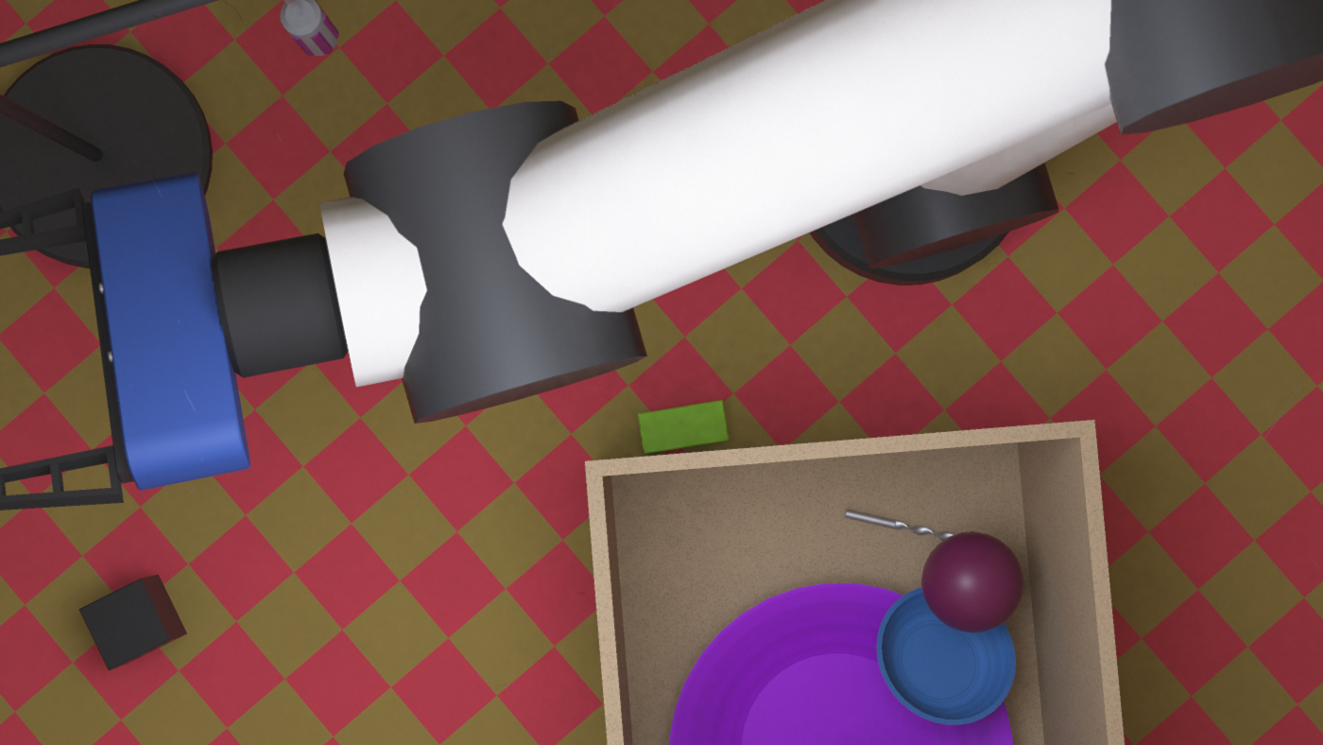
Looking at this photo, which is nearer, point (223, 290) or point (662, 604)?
point (223, 290)

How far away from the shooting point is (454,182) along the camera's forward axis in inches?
30.29

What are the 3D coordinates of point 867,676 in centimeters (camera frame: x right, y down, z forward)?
(12.2, 18.0, 109.8)

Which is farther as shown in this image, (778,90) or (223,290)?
(223,290)

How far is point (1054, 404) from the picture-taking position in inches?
43.80

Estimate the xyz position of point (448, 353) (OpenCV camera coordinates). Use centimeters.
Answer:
(-8.9, -0.8, 77.3)

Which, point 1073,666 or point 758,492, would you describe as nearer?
point 1073,666

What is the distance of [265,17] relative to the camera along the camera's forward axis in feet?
3.685

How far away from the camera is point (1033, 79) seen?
670 mm

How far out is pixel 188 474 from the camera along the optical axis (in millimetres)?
767

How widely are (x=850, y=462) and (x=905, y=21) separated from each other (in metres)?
0.464

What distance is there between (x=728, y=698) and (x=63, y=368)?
444mm

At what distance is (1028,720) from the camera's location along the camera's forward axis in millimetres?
1101

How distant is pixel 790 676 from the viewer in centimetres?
109.8

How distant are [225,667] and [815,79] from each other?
59.0cm

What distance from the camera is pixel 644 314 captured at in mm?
1115

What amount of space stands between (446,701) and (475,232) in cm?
42.5
